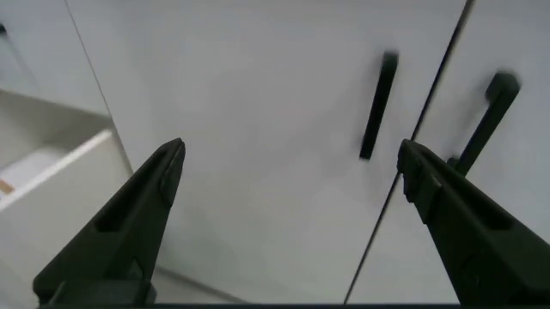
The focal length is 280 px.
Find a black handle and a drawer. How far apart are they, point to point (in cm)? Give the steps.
Black handle: at (388, 69), depth: about 22.8 cm
Drawer: at (64, 176), depth: about 38.5 cm
Difference across the image: about 39.6 cm
Depth difference = 38.5 - 22.8 = 15.7 cm
Distance = sqrt(difference across the image^2 + depth difference^2) = sqrt(39.6^2 + 15.7^2) = 42.6 cm
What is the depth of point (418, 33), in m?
0.224
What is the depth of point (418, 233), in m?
0.357
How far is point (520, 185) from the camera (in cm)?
27.6
